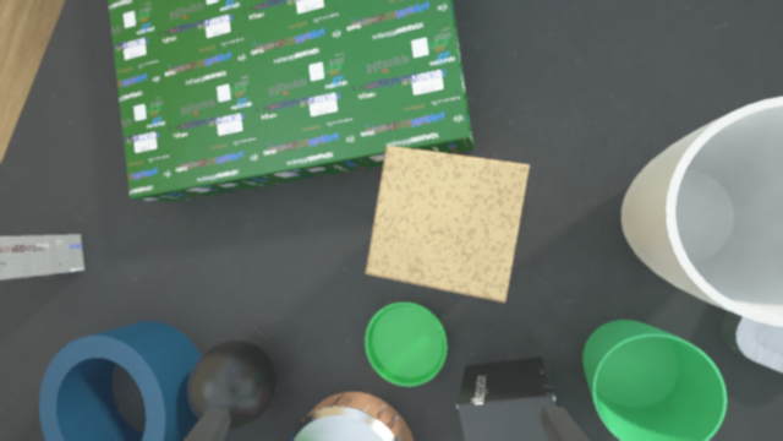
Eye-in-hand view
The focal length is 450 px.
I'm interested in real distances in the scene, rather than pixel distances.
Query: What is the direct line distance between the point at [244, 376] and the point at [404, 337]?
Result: 10.7cm
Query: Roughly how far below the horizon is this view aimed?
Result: 77 degrees
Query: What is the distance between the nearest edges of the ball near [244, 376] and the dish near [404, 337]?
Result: 6.5cm
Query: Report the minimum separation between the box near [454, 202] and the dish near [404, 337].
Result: 3.5cm
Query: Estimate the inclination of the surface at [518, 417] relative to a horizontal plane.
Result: 0 degrees
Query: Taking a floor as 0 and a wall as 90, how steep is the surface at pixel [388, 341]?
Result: 0 degrees
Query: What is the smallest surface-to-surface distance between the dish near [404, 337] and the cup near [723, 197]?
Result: 12.3cm
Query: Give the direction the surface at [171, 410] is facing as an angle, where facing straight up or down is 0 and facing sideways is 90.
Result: 89 degrees
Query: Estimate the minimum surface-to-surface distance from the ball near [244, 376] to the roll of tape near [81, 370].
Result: 1.2cm
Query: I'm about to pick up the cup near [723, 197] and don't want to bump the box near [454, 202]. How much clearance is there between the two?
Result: 5.3cm
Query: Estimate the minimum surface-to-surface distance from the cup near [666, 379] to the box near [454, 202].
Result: 6.4cm
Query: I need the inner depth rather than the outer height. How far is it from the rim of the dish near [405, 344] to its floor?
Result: 0.7cm
